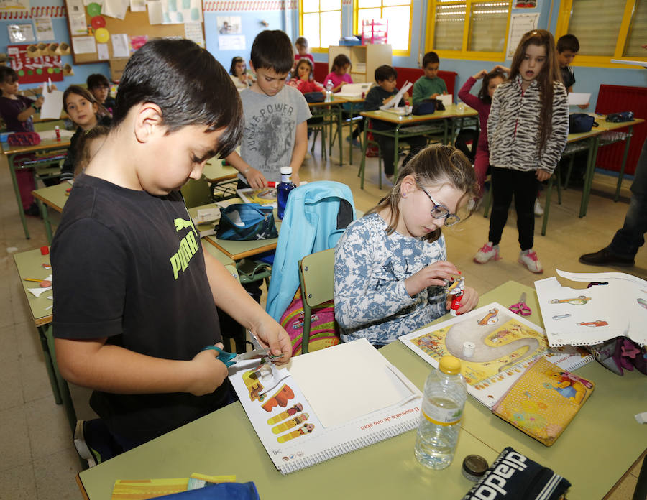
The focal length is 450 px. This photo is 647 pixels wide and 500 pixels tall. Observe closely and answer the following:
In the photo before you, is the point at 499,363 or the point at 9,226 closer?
the point at 499,363

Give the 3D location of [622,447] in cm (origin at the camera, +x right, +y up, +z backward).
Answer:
(62, -41, -93)

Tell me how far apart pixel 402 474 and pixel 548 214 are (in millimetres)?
4025

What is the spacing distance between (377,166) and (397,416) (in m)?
5.24

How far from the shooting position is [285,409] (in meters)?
0.98

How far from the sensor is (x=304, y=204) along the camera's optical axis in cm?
172

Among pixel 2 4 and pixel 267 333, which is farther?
pixel 2 4

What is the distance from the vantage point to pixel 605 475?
2.82 ft

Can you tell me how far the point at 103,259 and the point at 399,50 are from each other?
796 centimetres

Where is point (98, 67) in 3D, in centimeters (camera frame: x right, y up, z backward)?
(-365, 296, -727)

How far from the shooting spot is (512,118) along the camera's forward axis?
2865mm

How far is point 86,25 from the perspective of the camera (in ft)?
22.9

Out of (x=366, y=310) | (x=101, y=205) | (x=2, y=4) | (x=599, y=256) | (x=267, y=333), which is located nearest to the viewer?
(x=101, y=205)

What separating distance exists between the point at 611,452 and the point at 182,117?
3.43ft

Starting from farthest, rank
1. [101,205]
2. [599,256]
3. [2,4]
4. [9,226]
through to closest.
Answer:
[2,4], [9,226], [599,256], [101,205]

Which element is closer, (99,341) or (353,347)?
(99,341)

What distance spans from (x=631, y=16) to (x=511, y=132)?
333 cm

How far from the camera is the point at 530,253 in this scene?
3.29 metres

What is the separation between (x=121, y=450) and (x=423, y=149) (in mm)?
1218

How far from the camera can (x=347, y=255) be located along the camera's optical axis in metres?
1.37

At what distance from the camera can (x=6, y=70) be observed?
14.6ft

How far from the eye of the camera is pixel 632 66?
4805 mm

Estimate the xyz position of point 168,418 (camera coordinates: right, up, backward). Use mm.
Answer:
(-354, -385, -1021)
